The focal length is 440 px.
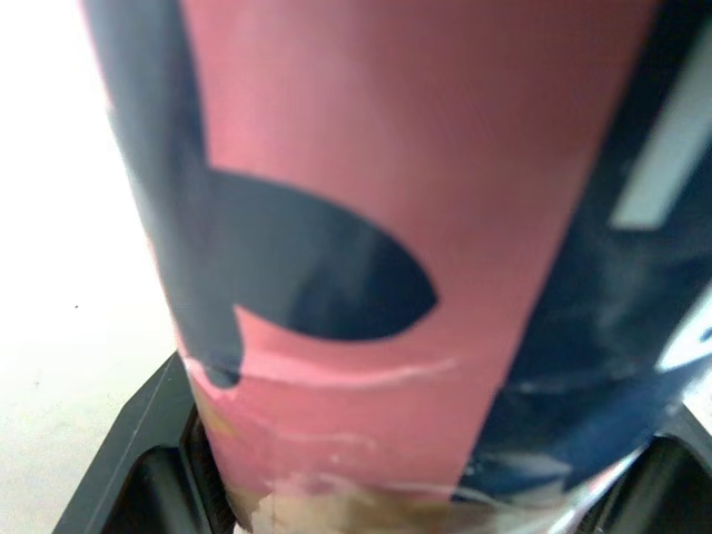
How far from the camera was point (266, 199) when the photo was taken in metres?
0.040

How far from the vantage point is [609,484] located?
0.209 feet

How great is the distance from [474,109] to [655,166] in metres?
0.017

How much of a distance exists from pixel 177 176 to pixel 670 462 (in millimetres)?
73

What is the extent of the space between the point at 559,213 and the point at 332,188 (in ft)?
0.065

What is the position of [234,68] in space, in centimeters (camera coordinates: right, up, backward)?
(-1.0, 1.6, -3.6)

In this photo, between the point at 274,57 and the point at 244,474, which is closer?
the point at 274,57

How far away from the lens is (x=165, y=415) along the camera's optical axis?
0.205 ft

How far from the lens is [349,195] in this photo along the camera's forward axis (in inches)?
1.51

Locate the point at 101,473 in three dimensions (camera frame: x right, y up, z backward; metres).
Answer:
(-0.033, -0.027, -0.057)

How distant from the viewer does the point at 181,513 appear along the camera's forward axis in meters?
0.064

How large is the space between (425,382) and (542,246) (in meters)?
0.019

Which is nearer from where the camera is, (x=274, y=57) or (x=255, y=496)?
(x=274, y=57)

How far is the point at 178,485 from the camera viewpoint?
6.2 cm

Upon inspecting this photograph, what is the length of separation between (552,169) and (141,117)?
38 mm

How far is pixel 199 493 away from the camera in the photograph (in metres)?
0.064

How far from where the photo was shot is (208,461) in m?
0.064

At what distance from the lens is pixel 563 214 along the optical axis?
3.8 cm

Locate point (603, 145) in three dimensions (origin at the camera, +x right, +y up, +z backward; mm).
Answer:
(20, 10, -35)

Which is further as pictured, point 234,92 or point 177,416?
point 177,416
